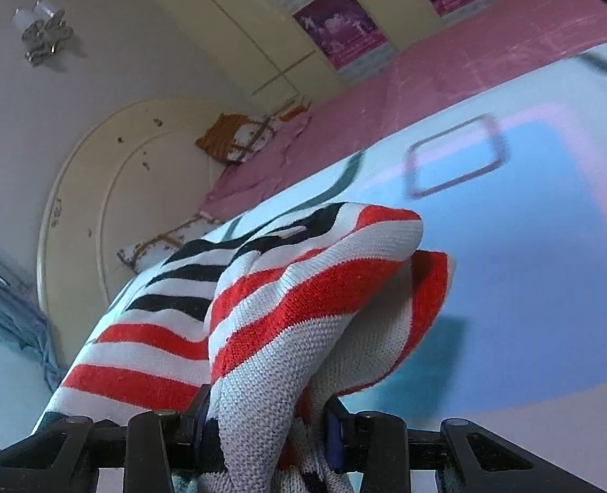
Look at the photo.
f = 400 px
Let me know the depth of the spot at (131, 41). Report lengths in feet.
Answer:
6.0
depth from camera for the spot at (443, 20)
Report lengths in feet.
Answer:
6.4
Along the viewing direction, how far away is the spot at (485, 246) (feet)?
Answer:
0.9
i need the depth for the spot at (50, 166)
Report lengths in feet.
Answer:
4.1
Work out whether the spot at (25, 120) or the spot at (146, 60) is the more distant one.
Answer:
spot at (146, 60)
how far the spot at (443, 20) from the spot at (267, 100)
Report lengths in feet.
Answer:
4.1
